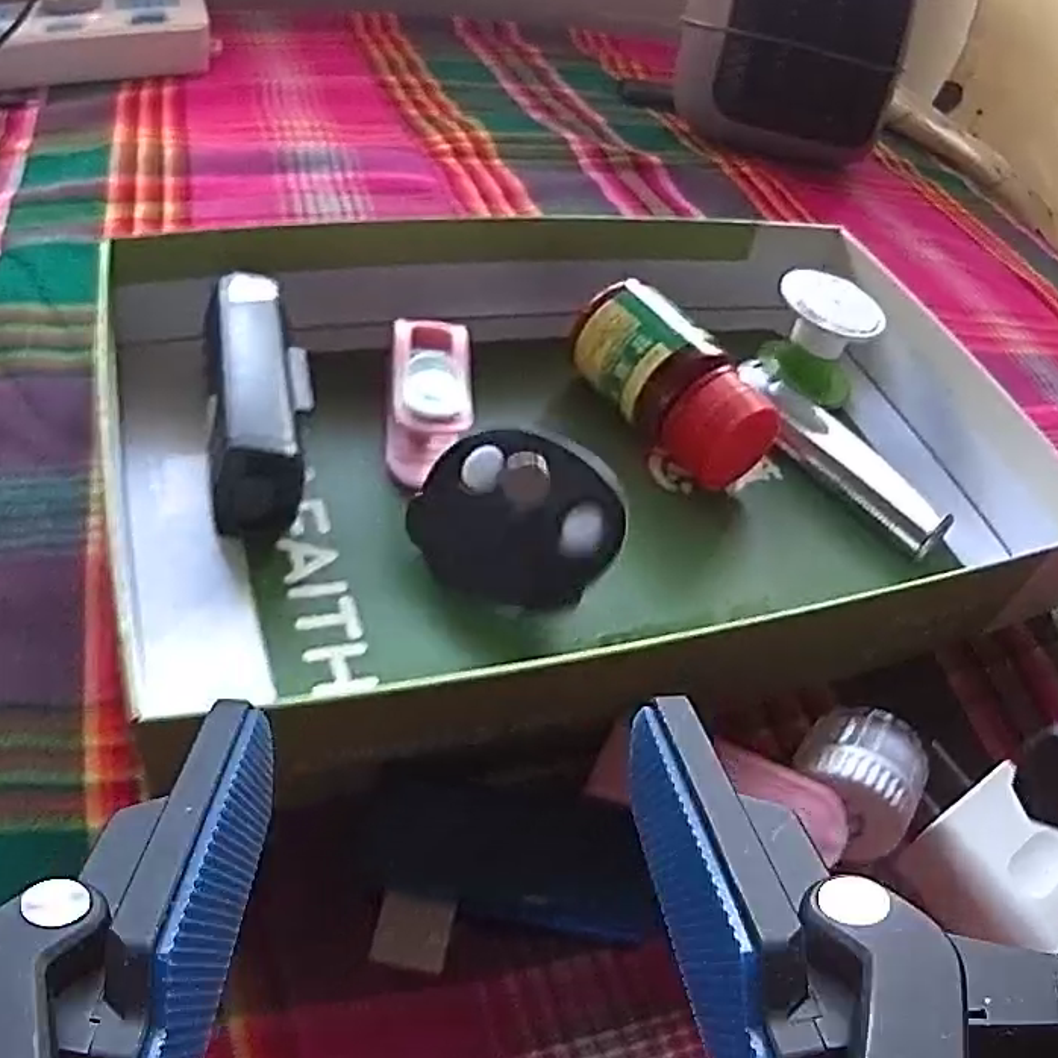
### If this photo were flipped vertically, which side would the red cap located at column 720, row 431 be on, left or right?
right

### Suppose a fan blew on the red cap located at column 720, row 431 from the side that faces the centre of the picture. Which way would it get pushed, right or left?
right

